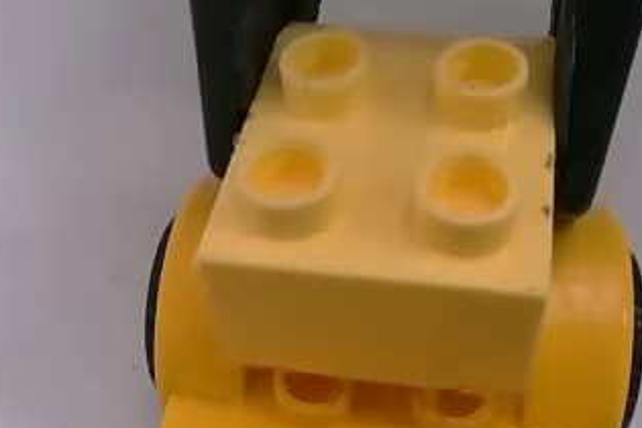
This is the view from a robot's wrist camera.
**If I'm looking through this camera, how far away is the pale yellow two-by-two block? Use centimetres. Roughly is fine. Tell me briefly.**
7 cm, roughly.

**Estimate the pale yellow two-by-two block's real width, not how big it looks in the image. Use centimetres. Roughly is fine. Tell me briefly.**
Something like 3 cm.

